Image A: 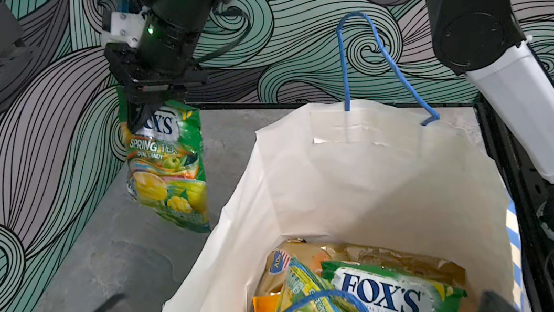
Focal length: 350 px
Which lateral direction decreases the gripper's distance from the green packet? Left
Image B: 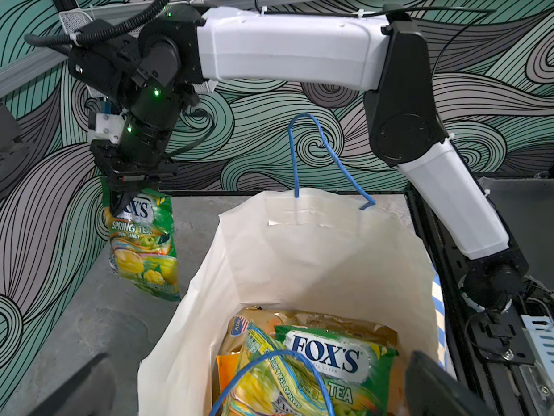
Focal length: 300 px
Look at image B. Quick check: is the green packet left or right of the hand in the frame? Left
